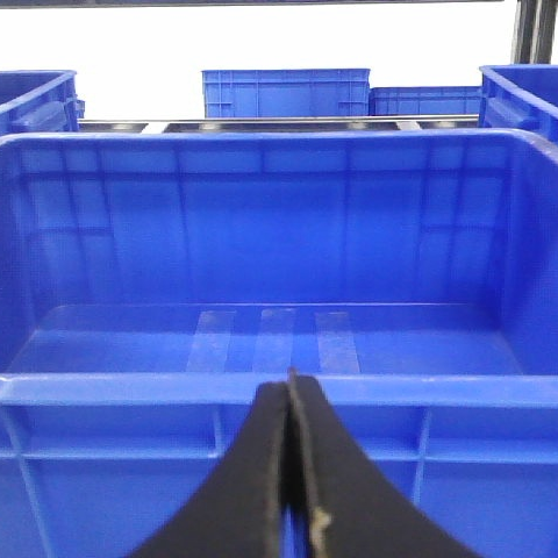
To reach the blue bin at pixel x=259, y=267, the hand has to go left.
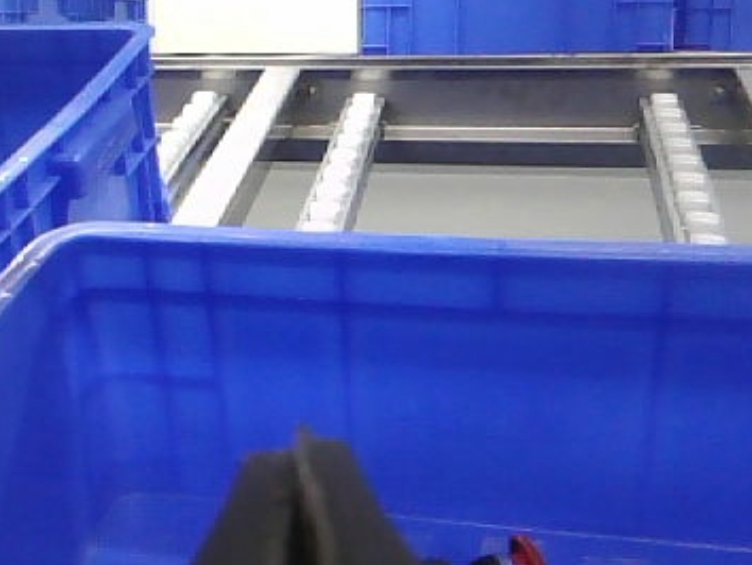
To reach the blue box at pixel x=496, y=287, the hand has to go right.
